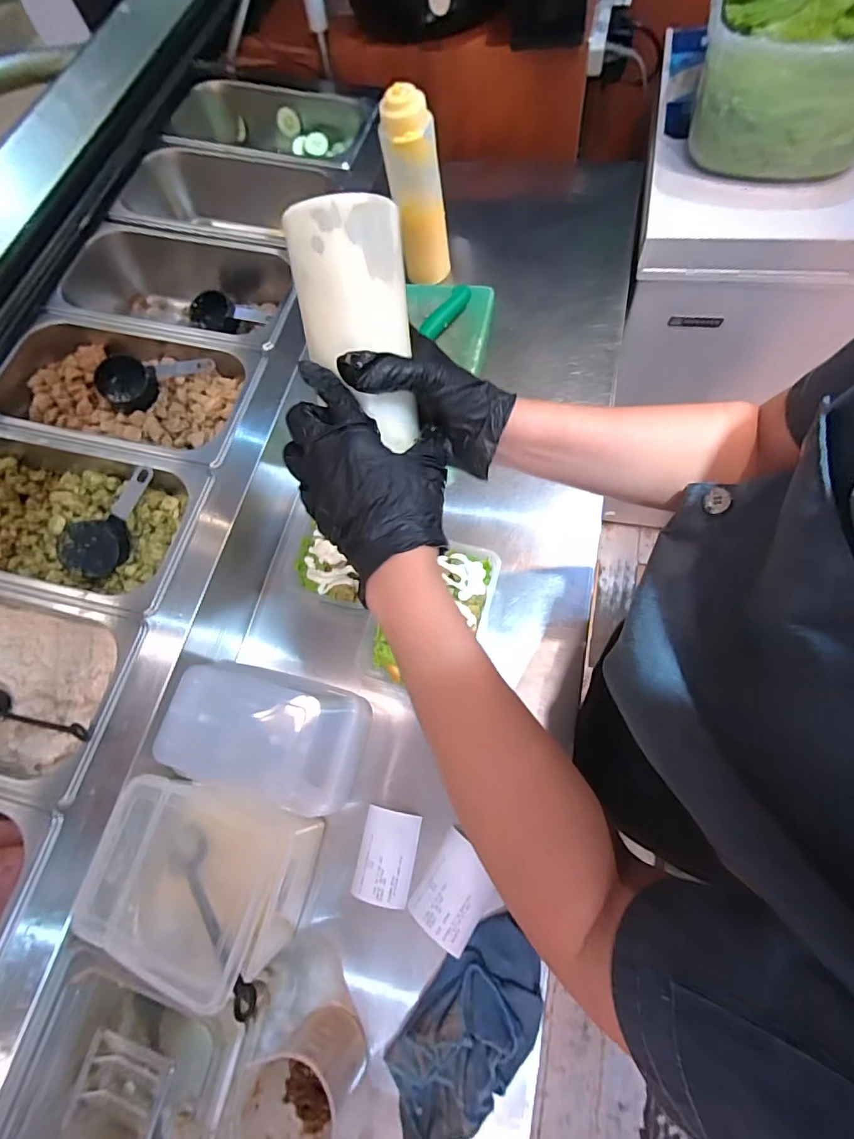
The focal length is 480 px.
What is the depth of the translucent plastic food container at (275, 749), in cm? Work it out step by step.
Endpoints: (168, 705), (359, 766)
Real size ≈ 19.1 cm
Apparent size = √((359 − 168)² + (766 − 705)²) = 201 px
Distance from the camera = focal length × real size / apparent size = 480 × 19.1 / 201 = 45.6 cm
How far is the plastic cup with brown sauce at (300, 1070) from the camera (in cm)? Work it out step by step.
Endpoints: (340, 1002), (274, 1138)
Real size ≈ 11.8 cm
Apparent size = √((340 − 274)² + (1138 − 1002)²) = 151 px
Distance from the camera = focal length × real size / apparent size = 480 × 11.8 / 151 = 37.5 cm
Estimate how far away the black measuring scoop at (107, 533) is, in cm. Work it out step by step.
Endpoints: (56, 551), (153, 472)
Real size ≈ 13.7 cm
Apparent size = √((153 − 56)² + (551 − 472)²) = 125 px
Distance from the camera = focal length × real size / apparent size = 480 × 13.7 / 125 = 52.6 cm
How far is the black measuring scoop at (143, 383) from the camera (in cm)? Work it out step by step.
Endpoints: (100, 362), (213, 370)
Real size ≈ 13.7 cm
Apparent size = √((213 − 100)² + (370 − 362)²) = 113 px
Distance from the camera = focal length × real size / apparent size = 480 × 13.7 / 113 = 58.2 cm
